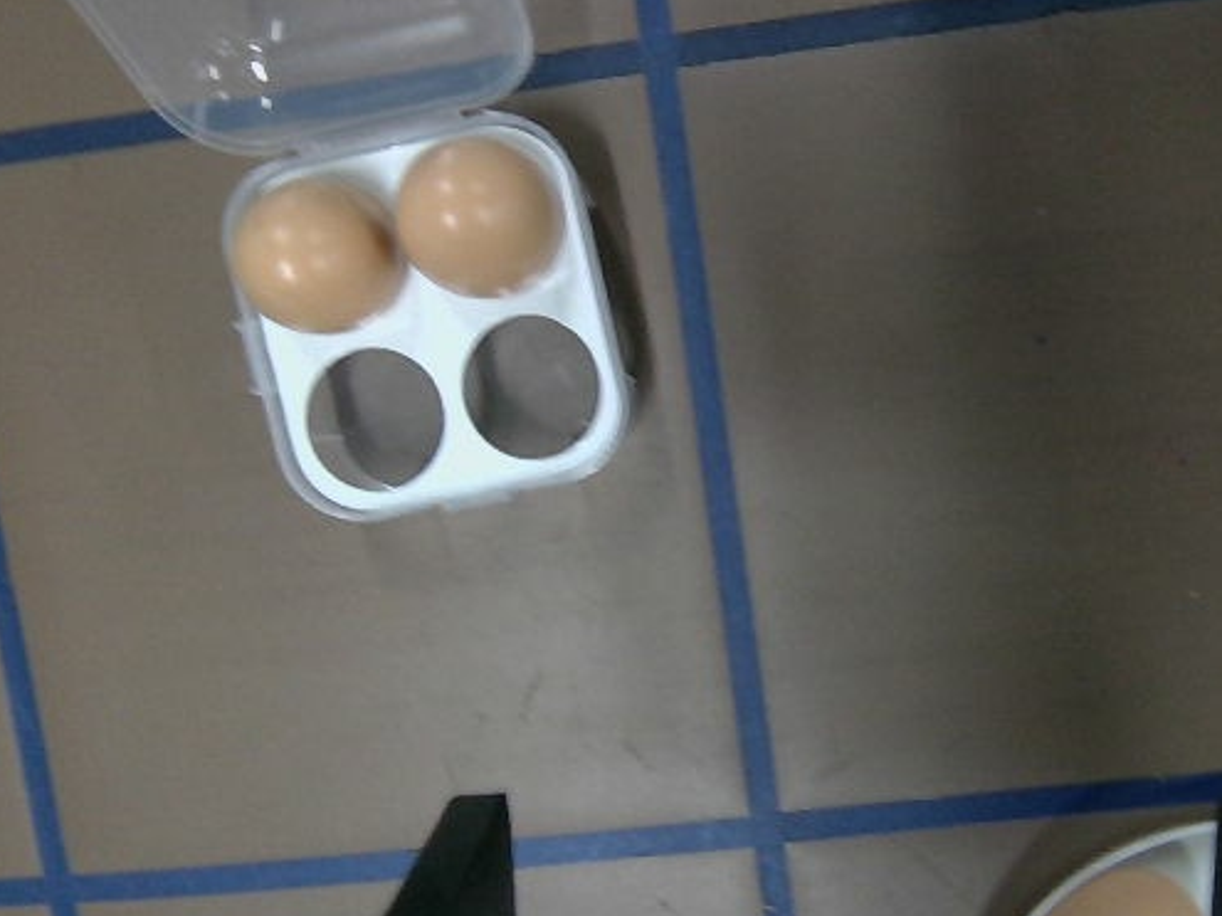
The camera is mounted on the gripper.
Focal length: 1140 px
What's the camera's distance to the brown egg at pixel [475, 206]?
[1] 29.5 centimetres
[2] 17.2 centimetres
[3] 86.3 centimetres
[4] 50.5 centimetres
1
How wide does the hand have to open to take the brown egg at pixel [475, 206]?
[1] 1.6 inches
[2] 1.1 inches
1
